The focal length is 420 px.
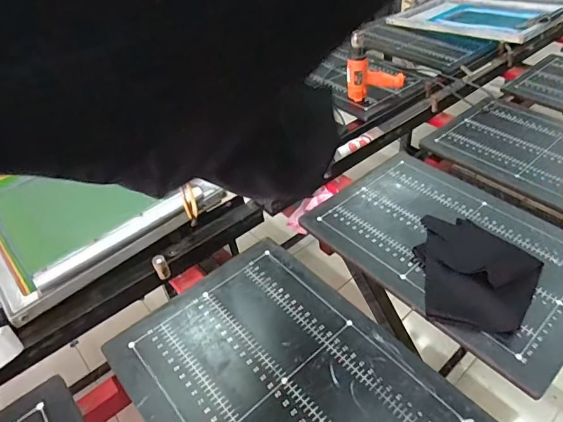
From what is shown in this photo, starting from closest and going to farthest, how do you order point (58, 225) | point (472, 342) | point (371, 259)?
1. point (472, 342)
2. point (371, 259)
3. point (58, 225)

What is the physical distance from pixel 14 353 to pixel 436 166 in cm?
110.4

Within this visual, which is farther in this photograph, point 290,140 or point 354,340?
point 354,340

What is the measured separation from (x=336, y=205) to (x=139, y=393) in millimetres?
607

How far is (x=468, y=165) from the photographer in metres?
1.17

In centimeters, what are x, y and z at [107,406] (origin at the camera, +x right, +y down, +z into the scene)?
(-32.3, 36.6, 80.7)

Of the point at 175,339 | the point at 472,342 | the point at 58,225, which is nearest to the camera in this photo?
the point at 472,342

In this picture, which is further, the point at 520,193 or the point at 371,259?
the point at 520,193

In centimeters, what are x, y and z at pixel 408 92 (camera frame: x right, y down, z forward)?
(46.0, -42.8, 147.2)

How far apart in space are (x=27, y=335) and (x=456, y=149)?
115.6 centimetres

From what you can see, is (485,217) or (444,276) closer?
(444,276)

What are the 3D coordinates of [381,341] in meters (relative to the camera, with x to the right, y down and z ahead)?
(0.184, 0.240, 0.752)

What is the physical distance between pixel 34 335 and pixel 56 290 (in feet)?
0.29

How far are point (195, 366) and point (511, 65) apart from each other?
1.67 m

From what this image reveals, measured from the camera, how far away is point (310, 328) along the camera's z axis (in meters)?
0.79

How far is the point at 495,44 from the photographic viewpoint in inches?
67.15

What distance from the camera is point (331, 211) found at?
41.45 inches

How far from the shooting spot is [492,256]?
2.765ft

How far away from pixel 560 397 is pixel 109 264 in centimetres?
160.9

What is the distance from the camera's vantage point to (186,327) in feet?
2.70

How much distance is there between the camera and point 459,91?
143.6 cm

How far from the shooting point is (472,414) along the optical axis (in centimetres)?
64.1

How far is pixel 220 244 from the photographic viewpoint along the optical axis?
986 millimetres
